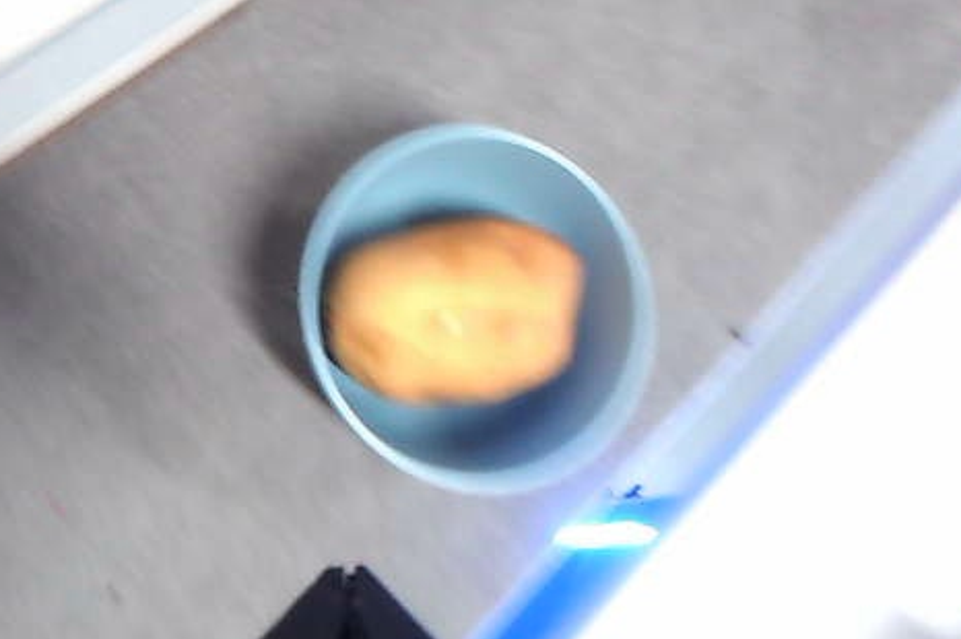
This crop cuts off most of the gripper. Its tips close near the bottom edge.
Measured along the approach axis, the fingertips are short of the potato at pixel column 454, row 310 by 19 cm.
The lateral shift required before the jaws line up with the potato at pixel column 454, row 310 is 3 cm right.
